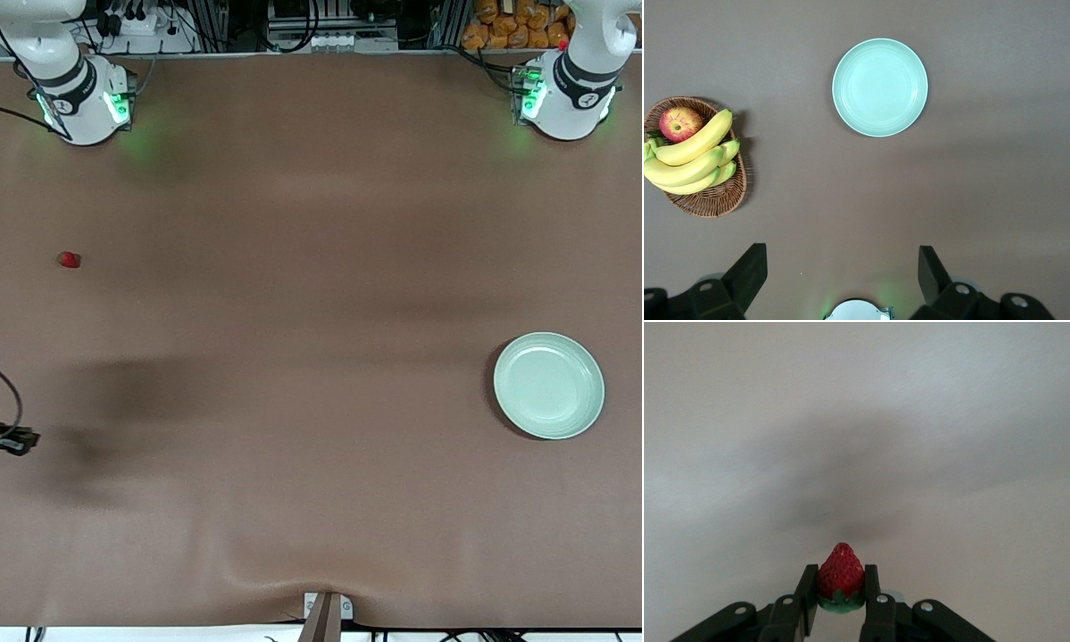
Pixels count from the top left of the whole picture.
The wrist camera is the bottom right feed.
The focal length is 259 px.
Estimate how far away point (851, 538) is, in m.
0.288
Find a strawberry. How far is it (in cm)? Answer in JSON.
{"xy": [841, 575], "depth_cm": 13.9}
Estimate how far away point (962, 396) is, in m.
0.238
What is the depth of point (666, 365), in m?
0.258
